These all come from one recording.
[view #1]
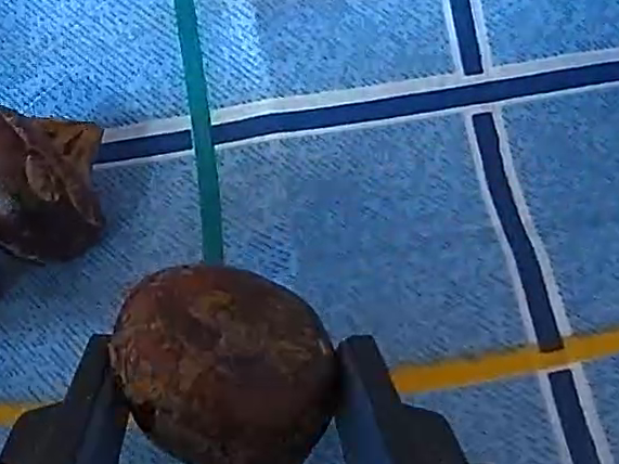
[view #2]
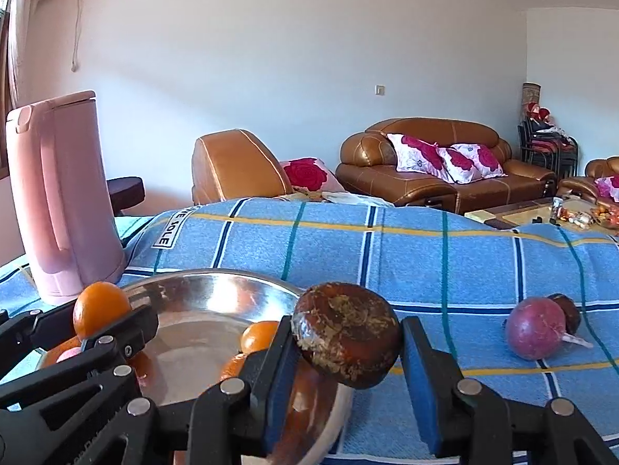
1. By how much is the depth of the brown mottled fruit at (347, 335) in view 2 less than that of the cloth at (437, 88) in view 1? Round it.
7 centimeters.
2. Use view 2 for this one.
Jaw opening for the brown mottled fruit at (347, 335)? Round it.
Around 4 centimeters.
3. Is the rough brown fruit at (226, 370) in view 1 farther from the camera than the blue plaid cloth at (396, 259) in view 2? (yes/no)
No.
